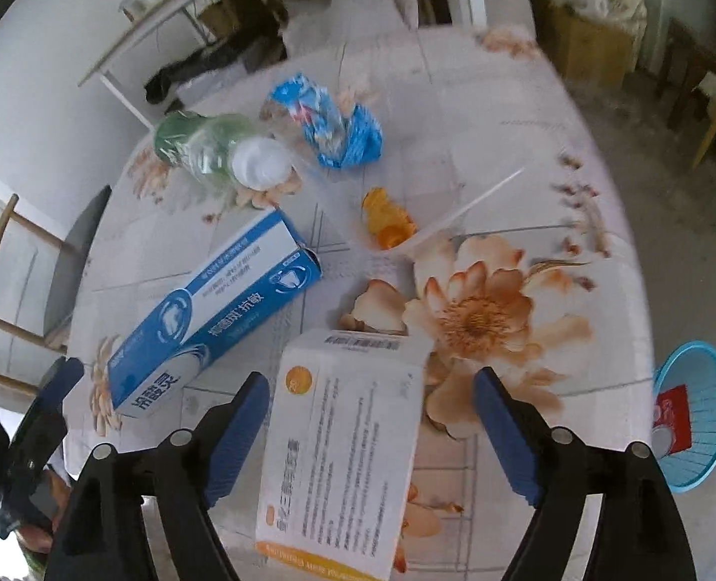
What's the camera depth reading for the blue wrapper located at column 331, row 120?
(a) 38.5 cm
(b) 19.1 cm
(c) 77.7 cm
b
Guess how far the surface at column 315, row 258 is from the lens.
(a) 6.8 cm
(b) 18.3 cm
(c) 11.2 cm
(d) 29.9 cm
b
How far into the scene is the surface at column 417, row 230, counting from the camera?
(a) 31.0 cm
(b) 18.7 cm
b
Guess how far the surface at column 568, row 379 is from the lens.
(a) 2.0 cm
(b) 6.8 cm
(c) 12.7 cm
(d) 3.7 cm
c
